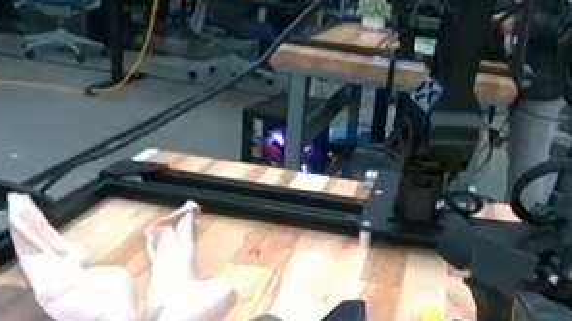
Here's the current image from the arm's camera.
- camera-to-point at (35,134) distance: 3.61m
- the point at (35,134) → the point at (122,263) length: 3.22m
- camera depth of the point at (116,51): 4.70m
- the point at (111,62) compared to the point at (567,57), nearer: the point at (567,57)
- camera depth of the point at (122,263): 0.62m
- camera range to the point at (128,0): 4.79m
